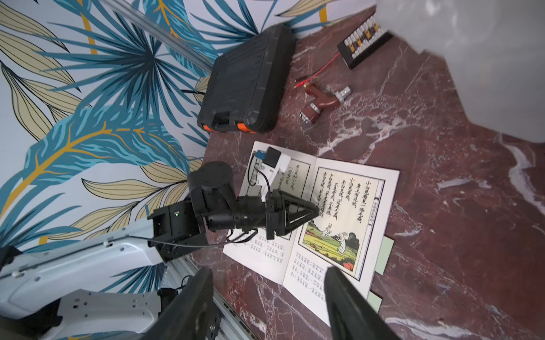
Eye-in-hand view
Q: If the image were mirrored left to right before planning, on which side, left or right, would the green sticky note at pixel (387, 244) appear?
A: Left.
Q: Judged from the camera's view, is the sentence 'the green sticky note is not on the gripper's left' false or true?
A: True.
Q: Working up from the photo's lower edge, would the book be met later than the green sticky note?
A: Yes.
